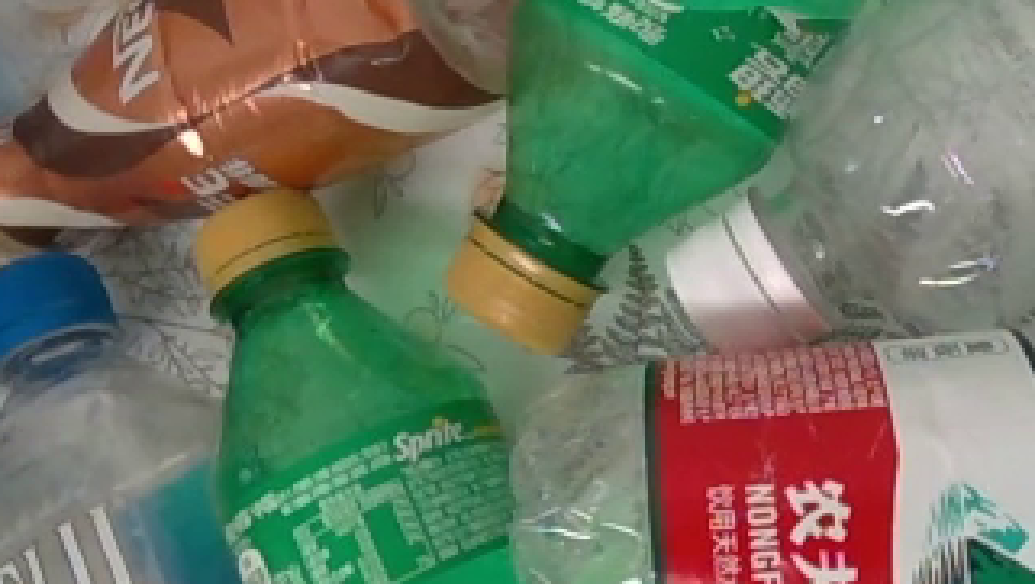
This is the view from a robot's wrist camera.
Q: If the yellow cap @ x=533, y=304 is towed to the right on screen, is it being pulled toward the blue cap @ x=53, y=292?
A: No.
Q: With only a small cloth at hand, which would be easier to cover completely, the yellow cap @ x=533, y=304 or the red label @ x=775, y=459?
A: The yellow cap.
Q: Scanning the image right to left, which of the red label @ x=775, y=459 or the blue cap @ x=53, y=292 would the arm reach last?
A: The blue cap.
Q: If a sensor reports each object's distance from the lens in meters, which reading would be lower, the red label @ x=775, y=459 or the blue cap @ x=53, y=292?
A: The red label.
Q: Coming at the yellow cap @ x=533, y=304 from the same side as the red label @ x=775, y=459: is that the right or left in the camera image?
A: Right.
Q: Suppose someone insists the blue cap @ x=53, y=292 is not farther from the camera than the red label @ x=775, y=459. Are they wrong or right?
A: Wrong.
